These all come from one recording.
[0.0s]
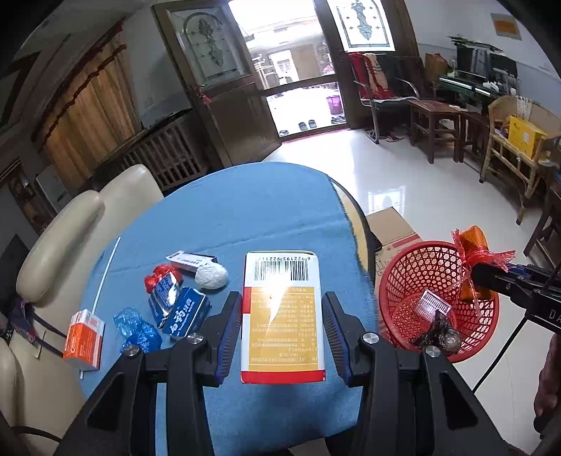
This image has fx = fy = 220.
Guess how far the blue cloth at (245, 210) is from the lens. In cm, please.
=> 53.0 cm
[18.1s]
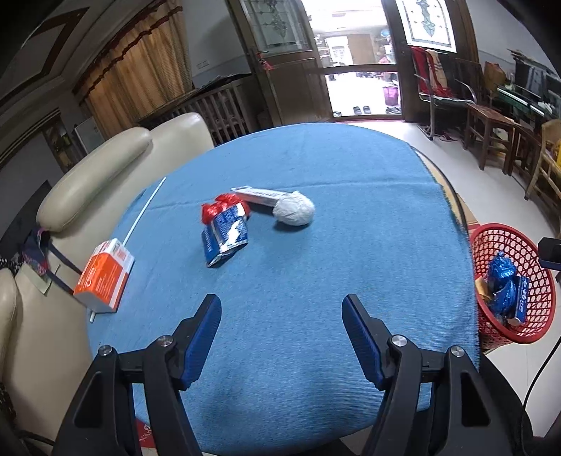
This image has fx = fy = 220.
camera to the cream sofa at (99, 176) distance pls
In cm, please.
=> 47.9 cm
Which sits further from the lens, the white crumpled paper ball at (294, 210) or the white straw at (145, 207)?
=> the white straw
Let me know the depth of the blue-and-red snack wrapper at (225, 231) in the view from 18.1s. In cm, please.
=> 31.9 cm
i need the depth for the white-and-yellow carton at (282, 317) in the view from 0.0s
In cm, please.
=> 10.7 cm
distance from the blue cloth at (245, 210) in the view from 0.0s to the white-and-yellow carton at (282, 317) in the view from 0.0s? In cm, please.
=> 44.2 cm
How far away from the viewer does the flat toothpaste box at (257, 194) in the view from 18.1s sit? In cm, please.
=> 36.1 cm
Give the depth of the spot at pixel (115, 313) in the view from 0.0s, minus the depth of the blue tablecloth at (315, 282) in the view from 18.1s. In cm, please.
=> 14.7 cm
